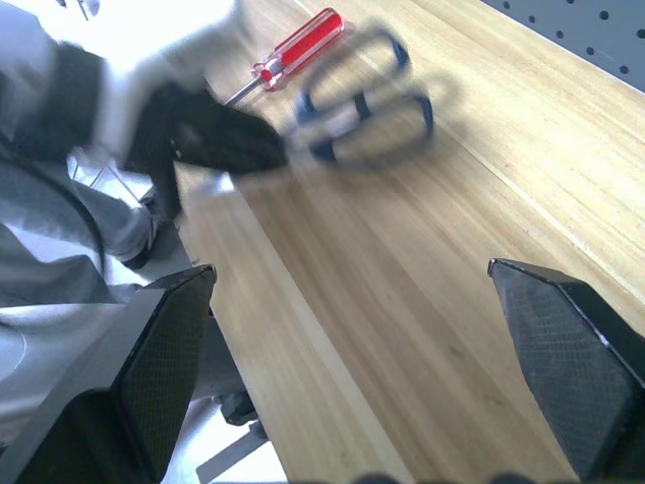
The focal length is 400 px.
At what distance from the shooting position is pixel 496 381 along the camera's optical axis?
19.2 centimetres

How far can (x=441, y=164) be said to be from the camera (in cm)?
25.0

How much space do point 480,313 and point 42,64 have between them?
0.230m

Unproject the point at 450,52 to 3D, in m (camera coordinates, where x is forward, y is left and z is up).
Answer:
(0.291, -0.093, 0.139)

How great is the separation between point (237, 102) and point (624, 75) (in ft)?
0.876

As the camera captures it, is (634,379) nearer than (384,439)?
Yes

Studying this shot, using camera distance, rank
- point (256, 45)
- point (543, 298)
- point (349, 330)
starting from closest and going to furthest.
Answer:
1. point (543, 298)
2. point (349, 330)
3. point (256, 45)

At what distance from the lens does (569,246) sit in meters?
0.210

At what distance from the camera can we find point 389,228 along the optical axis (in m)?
0.240

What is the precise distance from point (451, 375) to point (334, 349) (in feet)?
0.201

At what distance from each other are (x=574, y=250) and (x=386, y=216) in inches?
4.00

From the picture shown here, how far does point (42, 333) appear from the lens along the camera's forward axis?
0.286m

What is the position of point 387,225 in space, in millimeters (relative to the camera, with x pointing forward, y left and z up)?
(241, -39, 10)

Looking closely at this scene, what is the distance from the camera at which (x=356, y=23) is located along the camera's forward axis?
0.332 meters

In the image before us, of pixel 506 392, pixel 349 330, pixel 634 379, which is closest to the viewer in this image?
pixel 634 379

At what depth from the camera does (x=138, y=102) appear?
0.177 m

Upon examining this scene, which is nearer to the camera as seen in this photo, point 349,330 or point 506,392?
point 506,392

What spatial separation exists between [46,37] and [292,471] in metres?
0.227

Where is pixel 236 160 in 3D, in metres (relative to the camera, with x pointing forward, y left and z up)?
(0.232, 0.050, 0.048)

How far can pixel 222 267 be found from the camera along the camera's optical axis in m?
0.260

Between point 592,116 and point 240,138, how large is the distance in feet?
0.694

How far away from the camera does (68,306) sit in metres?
0.315

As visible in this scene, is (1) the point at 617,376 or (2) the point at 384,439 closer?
(1) the point at 617,376
